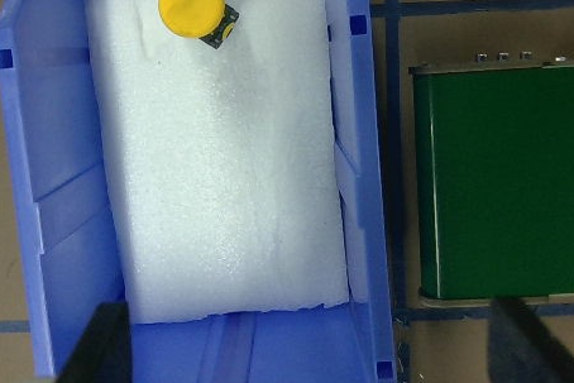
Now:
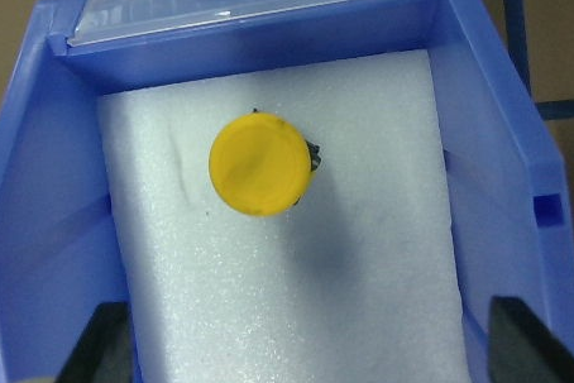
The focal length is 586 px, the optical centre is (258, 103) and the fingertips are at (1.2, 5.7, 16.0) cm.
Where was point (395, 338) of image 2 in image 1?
[287, 156]
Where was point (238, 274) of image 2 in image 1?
[179, 107]
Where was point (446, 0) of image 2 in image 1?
out of view
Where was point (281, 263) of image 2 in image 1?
[210, 100]
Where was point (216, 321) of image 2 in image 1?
[162, 140]
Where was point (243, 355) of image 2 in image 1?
[179, 165]
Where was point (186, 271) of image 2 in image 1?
[142, 103]
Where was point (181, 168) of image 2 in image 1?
[142, 30]
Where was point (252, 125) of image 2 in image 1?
out of view
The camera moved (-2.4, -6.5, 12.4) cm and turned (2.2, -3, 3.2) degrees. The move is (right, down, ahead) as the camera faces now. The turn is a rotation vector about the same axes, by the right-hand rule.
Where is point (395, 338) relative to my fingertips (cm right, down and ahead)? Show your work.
Same point in image 1: (287, 156)
Lens distortion: small
Corrected for the turn = (287, 156) rotated by (-2.2, 3, -3.2) degrees = (322, 176)
Parallax in y = 176 − 338 = -162 px
Pixels from centre = 176 − 103 = 73 px
Depth = (focal length × move down − pixels from centre × move ahead) / parallax = (586 × (-6.5) − 73 × 12.4) / (-162) = (-3809 − 905.2) / (-162) = -4714.2 / (-162) = 29.1 cm
Right of the camera = (x − centre x) × depth / focal length = (395 − 258) × 29.1 / 586 = 6.8 cm
Down from the camera = (y − centre y) × depth / focal length = (338 − 103) × 29.1 / 586 = 11.7 cm
From the fingertips = (right, down, depth) − fingertips = (6.8, 11.7, 29.1) − (1.2, 5.7, 16.0) = (5.6, 6.0, 13.1) cm
Between the fingers? no
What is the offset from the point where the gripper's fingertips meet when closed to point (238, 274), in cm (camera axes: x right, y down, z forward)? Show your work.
Same point in image 1: (179, 107)
Lens distortion: small
Corrected for the turn = (179, 107) rotated by (-2.2, 3, -3.2) degrees = (211, 133)
Parallax in y = 133 − 274 = -141 px
Pixels from centre = 133 − 103 = 30 px
Depth = (focal length × move down − pixels from centre × move ahead) / parallax = (586 × (-6.5) − 30 × 12.4) / (-141) = (-3809 − 372) / (-141) = -4181 / (-141) = 29.7 cm
Right of the camera = (x − centre x) × depth / focal length = (238 − 258) × 29.7 / 586 = -1.0 cm
Down from the camera = (y − centre y) × depth / focal length = (274 − 103) × 29.7 / 586 = 8.7 cm
From the fingertips = (right, down, depth) − fingertips = (-1.0, 8.7, 29.7) − (1.2, 5.7, 16.0) = (-2.2, 3.0, 13.7) cm
Between the fingers? no
